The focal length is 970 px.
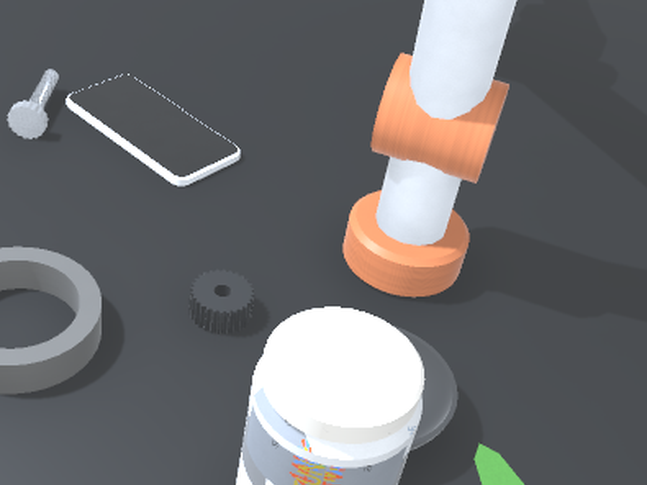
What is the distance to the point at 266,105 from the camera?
82.7 cm

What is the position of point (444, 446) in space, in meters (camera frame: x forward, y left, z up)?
(0.570, -0.071, -0.120)

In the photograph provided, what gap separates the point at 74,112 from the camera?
2.534 feet

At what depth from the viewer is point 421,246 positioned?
0.656 metres

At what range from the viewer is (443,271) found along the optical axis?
65.5 centimetres

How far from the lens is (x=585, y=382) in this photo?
630mm

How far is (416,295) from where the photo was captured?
0.662 metres

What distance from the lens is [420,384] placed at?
16.94 inches

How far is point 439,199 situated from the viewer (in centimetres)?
63.4
